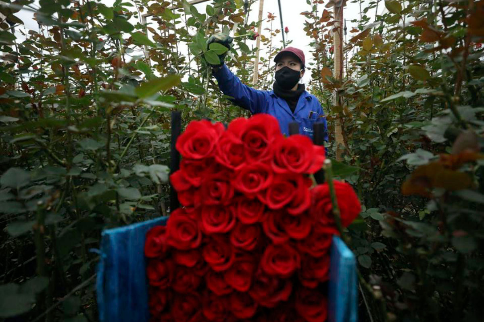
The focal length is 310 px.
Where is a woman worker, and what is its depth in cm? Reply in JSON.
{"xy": [282, 92], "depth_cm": 166.9}
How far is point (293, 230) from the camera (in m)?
0.548
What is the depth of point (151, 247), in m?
0.600
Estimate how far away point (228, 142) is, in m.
0.593
